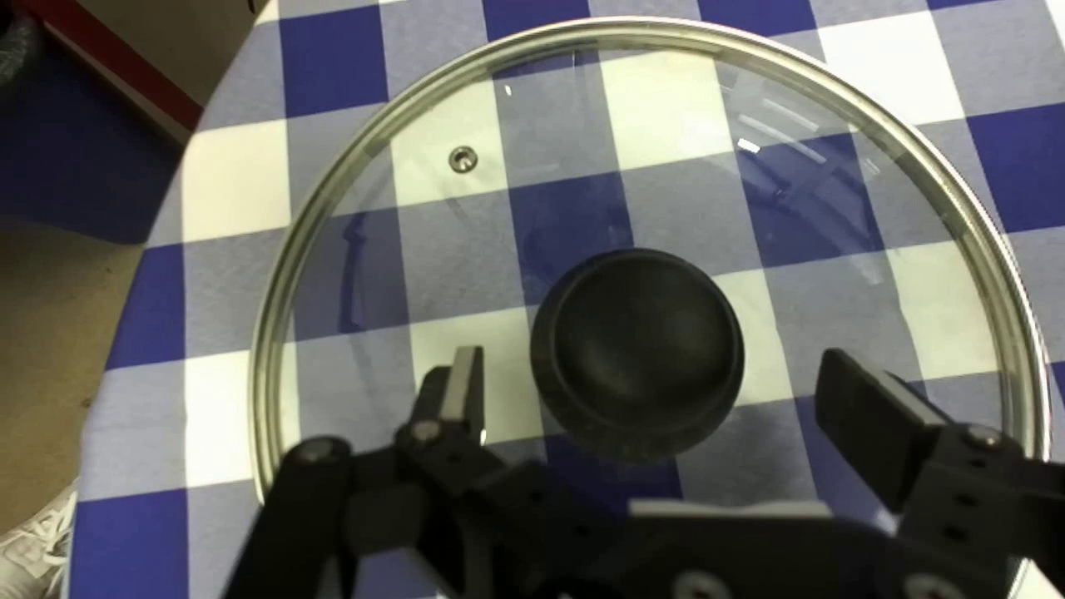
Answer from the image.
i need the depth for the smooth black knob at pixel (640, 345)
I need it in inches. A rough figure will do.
The smooth black knob at pixel (640, 345) sits about 6 in away.

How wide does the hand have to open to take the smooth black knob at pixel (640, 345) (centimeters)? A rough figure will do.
The smooth black knob at pixel (640, 345): about 5 cm.

